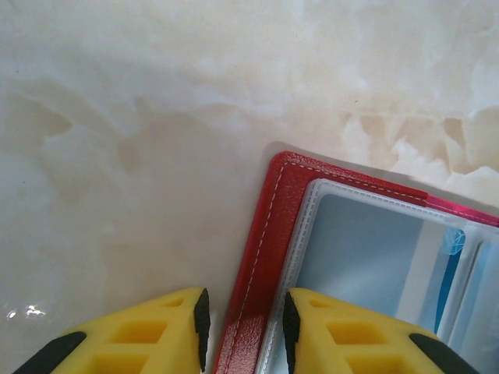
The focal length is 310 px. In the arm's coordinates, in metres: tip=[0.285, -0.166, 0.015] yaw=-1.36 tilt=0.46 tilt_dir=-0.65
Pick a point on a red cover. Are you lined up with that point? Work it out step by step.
Red cover: at (269, 234)
Where the gripper would land: (244, 298)
Gap right in the image ≈ 0.007 m
Gap up in the image ≈ 0.020 m
Image right, in the arm's axes = (cos(yaw), sin(yaw)) = (cos(-1.36), sin(-1.36)) = (0.209, -0.978)
Image up, in the arm's axes = (-sin(yaw), cos(yaw)) = (0.978, 0.209)
Move = gap right × image right + gap up × image up = 0.007 × (0.209, -0.978) + 0.020 × (0.978, 0.209) = (0.021, -0.003) m
Goal = tip + move = (0.285, -0.166) + (0.021, -0.003) = (0.306, -0.169) m
Length of the move = √(0.021² + (-0.003)²) = 0.021 m
Lined up (within 0.02 m)? 0.021 ≥ 0.02, so no
